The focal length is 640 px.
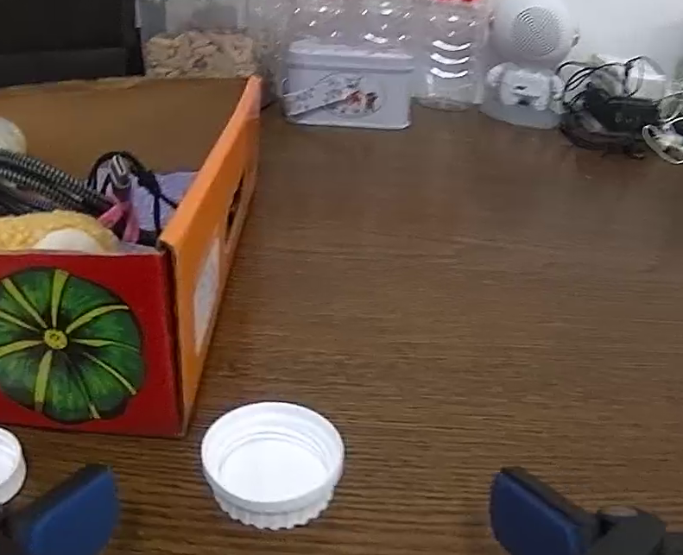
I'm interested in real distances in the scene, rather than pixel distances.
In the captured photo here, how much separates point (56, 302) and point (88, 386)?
3.1cm

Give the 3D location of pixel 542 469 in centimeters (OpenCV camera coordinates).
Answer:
(6.7, 6.2, 19.9)

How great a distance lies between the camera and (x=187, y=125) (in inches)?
14.57

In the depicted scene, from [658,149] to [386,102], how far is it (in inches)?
10.32

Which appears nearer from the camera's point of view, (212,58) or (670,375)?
(670,375)

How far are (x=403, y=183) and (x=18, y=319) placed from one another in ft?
0.947

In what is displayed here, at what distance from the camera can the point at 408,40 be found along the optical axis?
0.564 meters

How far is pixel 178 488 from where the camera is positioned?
0.602ft

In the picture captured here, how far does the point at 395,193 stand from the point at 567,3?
0.350 metres

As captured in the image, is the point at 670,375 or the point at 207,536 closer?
the point at 207,536

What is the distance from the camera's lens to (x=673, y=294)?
0.312 meters

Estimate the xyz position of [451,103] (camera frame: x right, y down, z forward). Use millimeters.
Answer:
(106, -168, 598)

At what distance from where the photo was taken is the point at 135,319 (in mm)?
174

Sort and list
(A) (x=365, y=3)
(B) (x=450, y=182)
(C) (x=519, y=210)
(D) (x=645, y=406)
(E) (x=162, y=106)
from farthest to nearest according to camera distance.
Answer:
1. (A) (x=365, y=3)
2. (B) (x=450, y=182)
3. (C) (x=519, y=210)
4. (E) (x=162, y=106)
5. (D) (x=645, y=406)

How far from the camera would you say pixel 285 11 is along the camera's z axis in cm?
52.9

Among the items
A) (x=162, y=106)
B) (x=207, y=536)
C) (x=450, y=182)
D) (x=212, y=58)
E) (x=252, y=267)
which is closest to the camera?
(x=207, y=536)

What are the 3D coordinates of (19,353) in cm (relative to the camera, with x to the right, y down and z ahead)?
(-9.9, 2.2, 17.9)

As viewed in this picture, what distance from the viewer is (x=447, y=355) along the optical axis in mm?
253

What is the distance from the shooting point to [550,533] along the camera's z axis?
10.2 centimetres

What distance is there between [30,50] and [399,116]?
1.116ft

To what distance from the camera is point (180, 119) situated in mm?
368

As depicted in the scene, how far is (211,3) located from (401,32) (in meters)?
0.179

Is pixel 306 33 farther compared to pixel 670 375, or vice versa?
pixel 306 33
